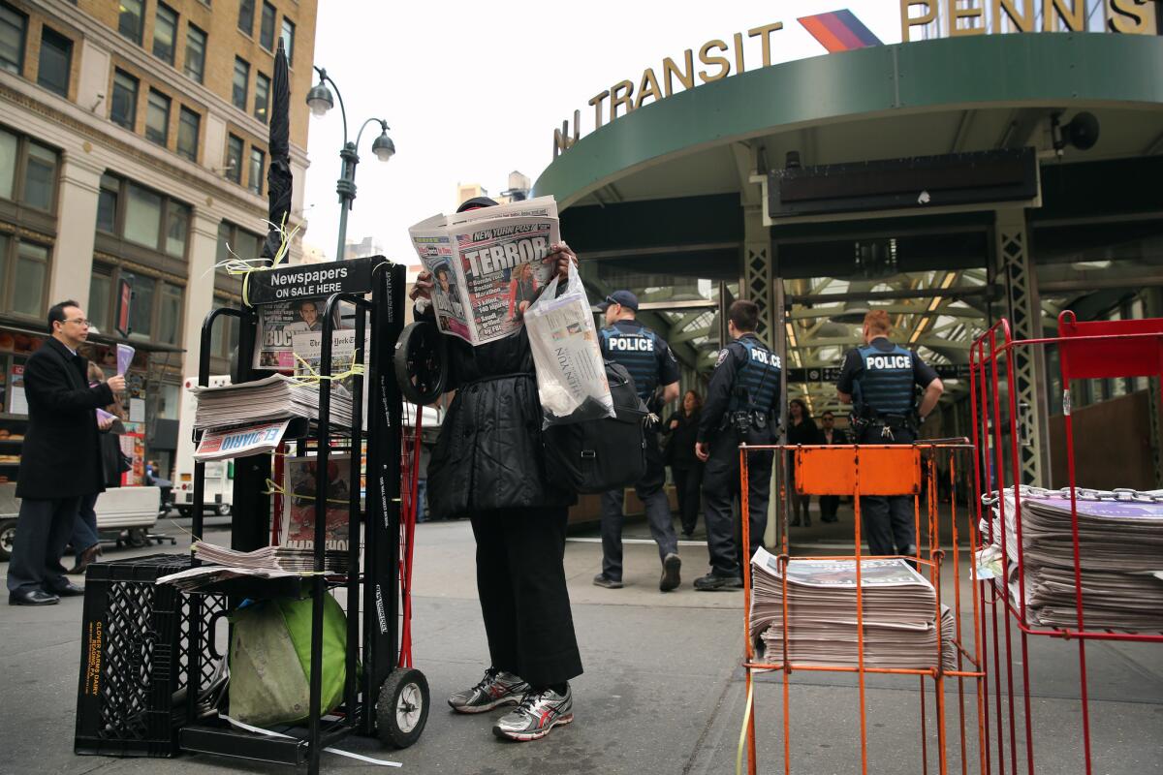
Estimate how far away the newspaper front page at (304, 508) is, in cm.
269.1
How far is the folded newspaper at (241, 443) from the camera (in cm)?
241.9
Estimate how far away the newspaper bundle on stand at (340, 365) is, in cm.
272.5
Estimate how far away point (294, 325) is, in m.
2.81
